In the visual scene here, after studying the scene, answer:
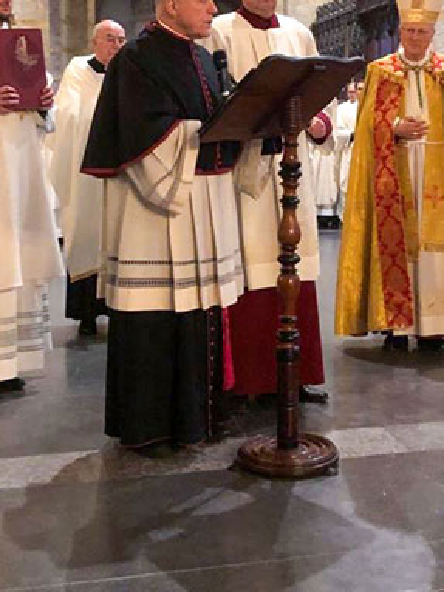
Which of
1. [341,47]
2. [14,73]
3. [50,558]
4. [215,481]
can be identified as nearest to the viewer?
[50,558]

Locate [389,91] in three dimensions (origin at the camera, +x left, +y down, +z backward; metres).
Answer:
(-0.88, -1.07, -4.98)

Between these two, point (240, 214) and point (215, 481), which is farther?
point (240, 214)

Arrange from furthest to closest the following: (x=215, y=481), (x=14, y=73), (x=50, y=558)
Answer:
(x=14, y=73) → (x=215, y=481) → (x=50, y=558)

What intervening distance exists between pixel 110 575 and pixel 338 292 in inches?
106

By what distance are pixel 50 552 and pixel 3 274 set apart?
1602 mm

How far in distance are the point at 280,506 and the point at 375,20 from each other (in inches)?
502

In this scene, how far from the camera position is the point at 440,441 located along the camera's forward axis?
3.62m

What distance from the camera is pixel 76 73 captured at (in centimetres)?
579

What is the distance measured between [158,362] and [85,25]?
76.1 ft

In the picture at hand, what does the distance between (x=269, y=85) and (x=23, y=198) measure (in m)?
1.71

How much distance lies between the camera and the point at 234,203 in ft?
12.3

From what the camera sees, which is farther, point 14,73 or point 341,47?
point 341,47

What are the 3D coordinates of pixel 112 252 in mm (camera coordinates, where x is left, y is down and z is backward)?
(391, -158, -3527)

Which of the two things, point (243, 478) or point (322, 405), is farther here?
point (322, 405)

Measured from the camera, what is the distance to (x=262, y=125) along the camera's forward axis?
3264 millimetres

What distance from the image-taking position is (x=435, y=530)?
9.34 feet

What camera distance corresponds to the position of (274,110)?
125 inches

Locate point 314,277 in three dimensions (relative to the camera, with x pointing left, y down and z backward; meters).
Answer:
(-0.40, -0.08, -4.18)

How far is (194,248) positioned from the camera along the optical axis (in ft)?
11.2

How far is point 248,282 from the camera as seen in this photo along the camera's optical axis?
395 centimetres

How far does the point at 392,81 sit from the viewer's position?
498 centimetres

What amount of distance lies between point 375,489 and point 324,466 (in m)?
0.21
